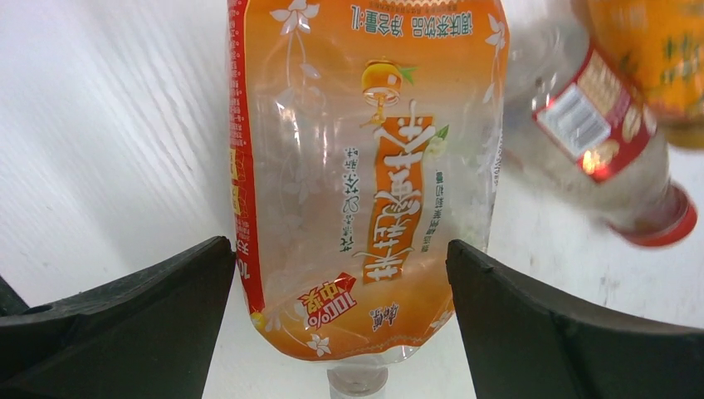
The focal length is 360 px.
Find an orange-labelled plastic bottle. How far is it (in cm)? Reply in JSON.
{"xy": [365, 166], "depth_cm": 12.5}
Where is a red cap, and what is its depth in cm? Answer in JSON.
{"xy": [671, 223], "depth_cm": 18.9}
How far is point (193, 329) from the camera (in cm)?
11.2
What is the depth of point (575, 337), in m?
0.06
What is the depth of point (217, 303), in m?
0.13
